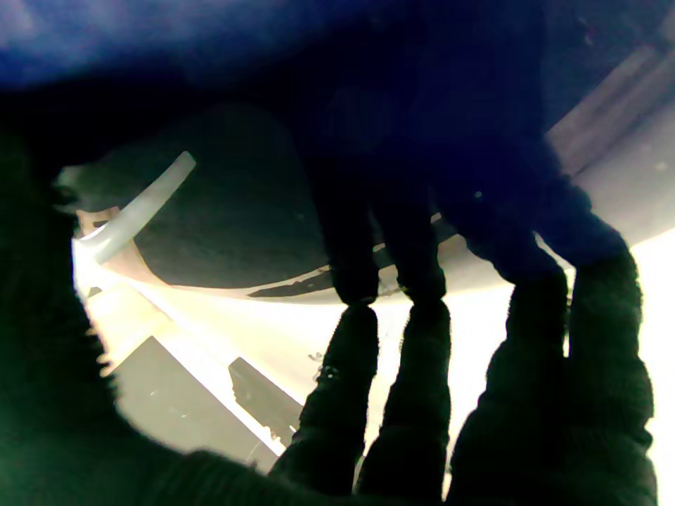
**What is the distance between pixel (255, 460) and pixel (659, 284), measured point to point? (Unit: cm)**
50.4 cm

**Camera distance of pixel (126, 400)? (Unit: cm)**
62.7 cm

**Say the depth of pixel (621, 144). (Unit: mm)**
79 mm

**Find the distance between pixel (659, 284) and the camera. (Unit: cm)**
10.8 cm

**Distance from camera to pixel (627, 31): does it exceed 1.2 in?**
yes

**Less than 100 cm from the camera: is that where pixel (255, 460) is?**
yes

